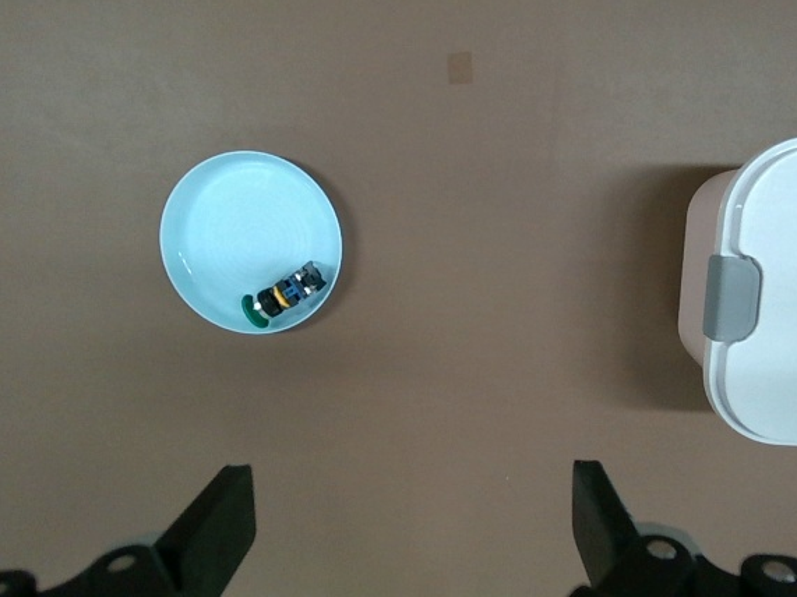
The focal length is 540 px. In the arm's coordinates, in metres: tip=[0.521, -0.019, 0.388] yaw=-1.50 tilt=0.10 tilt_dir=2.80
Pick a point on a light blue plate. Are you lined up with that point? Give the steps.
Light blue plate: pixel (246, 216)
Going straight down, the gripper lands at: (455, 261)
Error right in the image ≈ -0.212 m
Error up in the image ≈ 0.050 m
Image right, in the arm's axes = (cos(yaw), sin(yaw)) = (cos(-1.50), sin(-1.50)) = (0.071, -0.997)
Image up, in the arm's axes = (-sin(yaw), cos(yaw)) = (0.997, 0.071)
Move = error right · image right + error up · image up = -0.212 · (0.071, -0.997) + 0.050 · (0.997, 0.071) = (0.035, 0.215) m
New position = tip + move = (0.521, -0.019) + (0.035, 0.215) = (0.556, 0.196) m
Length of the move = √(0.035² + 0.215²) = 0.218 m
Lined up (within 0.02 m)? 0.218 ≥ 0.02, so no
